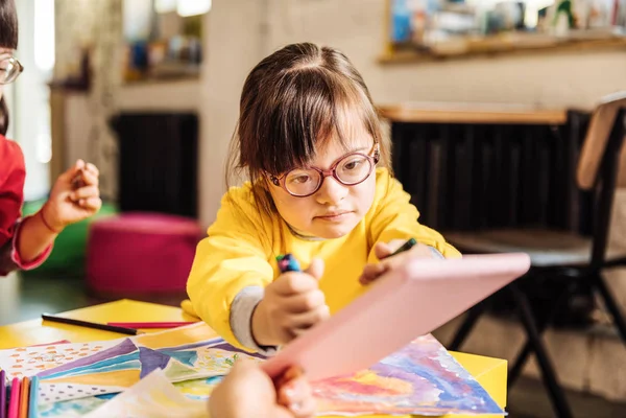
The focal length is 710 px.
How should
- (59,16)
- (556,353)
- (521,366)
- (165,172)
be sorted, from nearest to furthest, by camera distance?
1. (521,366)
2. (556,353)
3. (165,172)
4. (59,16)

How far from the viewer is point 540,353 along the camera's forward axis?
4.95 ft

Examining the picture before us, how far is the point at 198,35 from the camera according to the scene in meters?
4.06

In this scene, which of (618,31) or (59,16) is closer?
(618,31)

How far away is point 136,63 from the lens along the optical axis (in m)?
4.42

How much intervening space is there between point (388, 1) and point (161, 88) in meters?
2.06

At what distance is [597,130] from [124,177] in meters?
3.37

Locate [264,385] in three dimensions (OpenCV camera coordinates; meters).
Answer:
(-0.04, 0.13, 0.52)

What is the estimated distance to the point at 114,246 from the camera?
3213 mm

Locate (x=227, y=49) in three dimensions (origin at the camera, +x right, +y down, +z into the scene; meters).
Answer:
(-0.42, -0.79, 3.51)

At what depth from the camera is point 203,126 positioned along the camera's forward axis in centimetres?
366

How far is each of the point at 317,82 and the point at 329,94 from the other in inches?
0.8

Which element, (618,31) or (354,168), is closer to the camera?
(354,168)

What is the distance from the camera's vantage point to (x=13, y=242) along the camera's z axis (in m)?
1.06

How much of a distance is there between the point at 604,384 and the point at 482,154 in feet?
2.42

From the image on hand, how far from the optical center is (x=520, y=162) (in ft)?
6.88

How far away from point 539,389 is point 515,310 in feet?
0.76

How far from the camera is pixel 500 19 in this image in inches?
90.2

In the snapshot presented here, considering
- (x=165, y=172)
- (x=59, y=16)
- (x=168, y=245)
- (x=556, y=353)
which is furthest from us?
(x=59, y=16)

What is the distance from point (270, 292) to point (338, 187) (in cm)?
22

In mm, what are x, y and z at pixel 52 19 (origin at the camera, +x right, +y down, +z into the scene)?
(-2100, -1528, 5730)

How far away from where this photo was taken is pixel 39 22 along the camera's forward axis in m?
5.91

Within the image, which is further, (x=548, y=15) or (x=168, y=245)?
(x=168, y=245)
